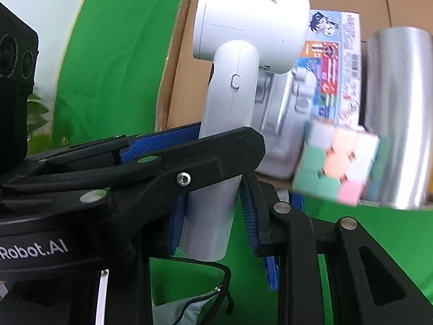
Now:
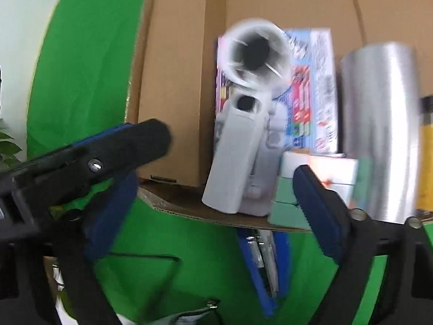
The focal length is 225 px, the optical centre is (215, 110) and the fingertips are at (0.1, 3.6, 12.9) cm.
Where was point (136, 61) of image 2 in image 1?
[178, 26]
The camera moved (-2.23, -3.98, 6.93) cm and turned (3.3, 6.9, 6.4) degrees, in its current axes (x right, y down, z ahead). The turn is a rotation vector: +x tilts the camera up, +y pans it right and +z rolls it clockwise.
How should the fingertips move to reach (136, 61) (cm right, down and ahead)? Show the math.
In image 1: (178, 26)
Lens distortion: too large to triangulate
Depth by eye ≈ 22.8 cm
Right of the camera ≈ -8.5 cm
Down from the camera ≈ -5.4 cm
Offset = (right, down, depth) - fingertips = (-8.5, -5.4, 22.8) - (0.1, 3.6, 12.9) = (-8.6, -9.0, 9.9) cm
Between the fingers? no
